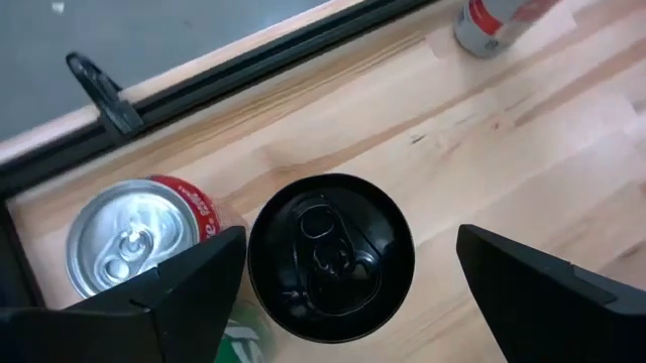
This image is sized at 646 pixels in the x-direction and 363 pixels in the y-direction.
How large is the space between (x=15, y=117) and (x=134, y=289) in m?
1.453

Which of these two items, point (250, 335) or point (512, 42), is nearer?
point (250, 335)

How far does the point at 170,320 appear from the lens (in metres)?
0.064

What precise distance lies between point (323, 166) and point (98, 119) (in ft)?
0.580

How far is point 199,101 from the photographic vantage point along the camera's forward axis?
26.6 centimetres

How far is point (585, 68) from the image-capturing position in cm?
30.8

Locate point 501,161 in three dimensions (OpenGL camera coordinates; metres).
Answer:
(0.154, 0.020, -0.285)

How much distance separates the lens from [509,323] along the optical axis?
8.2 centimetres

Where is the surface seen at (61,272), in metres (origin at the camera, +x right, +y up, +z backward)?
(-0.200, -0.067, -0.245)

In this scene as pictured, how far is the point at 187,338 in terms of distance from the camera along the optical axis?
0.070 m

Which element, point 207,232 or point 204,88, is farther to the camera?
point 204,88

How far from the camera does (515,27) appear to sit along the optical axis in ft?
0.850

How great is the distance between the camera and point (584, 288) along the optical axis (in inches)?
2.48

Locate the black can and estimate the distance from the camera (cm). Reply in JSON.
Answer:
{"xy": [331, 251], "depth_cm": 11.7}

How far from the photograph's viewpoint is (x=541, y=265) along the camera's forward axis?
0.241ft

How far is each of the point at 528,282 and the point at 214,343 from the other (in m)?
0.078

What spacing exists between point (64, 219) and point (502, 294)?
0.300 metres

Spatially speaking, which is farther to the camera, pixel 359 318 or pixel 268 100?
pixel 268 100
